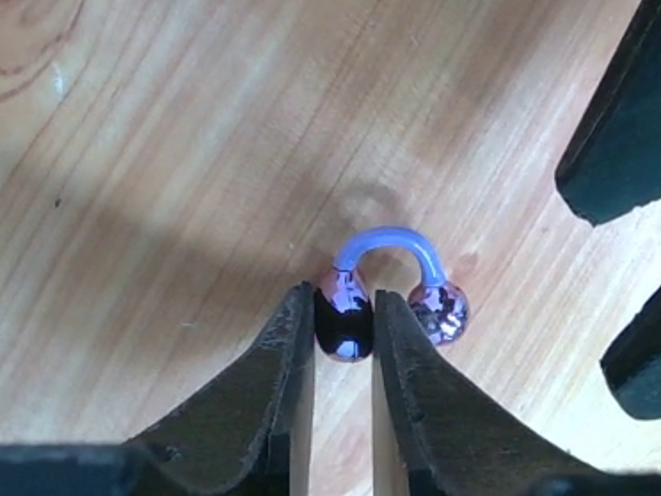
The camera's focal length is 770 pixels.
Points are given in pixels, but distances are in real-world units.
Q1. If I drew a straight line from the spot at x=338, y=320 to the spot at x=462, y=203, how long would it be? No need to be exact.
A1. 39 millimeters

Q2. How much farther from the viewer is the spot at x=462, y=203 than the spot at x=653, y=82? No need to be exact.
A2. 48 millimeters

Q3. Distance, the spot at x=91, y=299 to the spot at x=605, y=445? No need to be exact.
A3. 135 millimeters

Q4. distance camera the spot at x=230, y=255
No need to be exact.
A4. 145 millimeters

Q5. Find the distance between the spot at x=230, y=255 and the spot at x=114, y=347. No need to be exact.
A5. 27 millimeters

